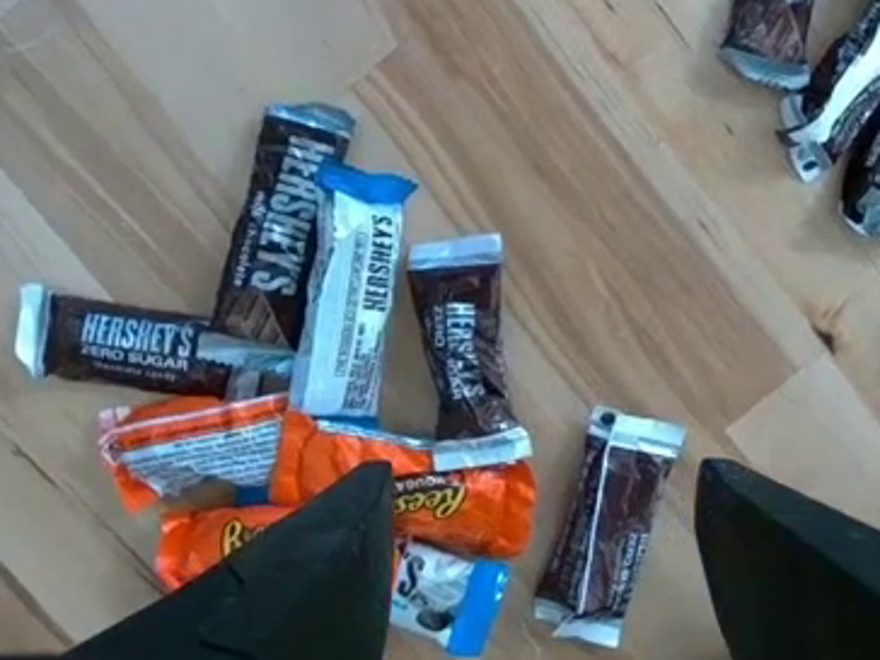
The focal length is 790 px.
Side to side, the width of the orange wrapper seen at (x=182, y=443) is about 3cm.
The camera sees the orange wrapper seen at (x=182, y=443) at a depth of 25cm.
